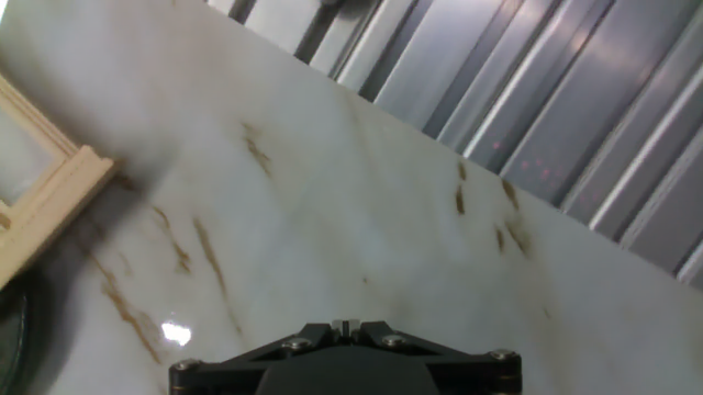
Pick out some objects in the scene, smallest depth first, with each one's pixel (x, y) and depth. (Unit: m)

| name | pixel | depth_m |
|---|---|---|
| beige wooden frame | [29, 225] | 0.265 |
| dark green round object | [18, 305] | 0.275 |

